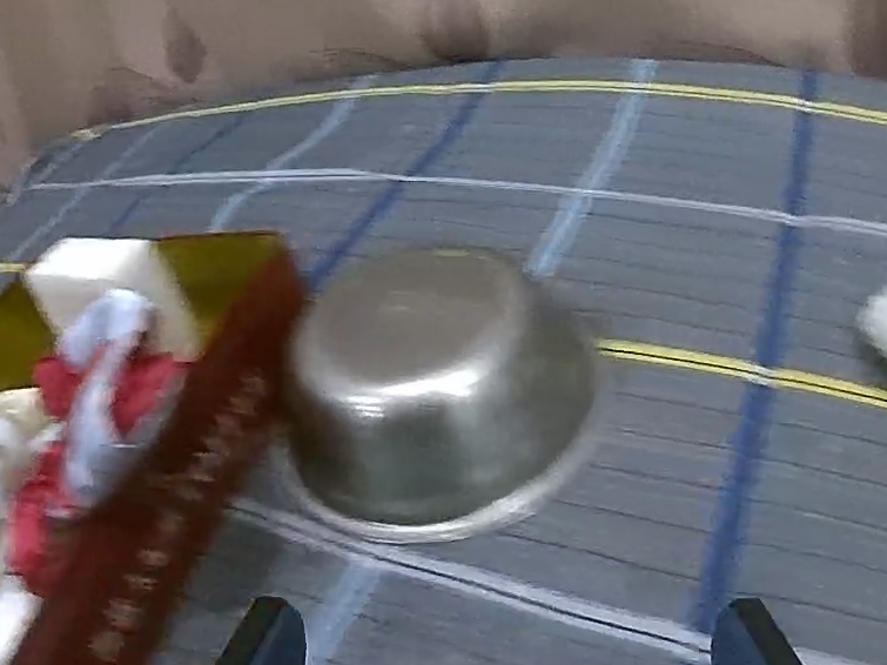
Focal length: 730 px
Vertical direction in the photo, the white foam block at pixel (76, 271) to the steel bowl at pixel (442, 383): down.
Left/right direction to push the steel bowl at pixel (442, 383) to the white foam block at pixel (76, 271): left.
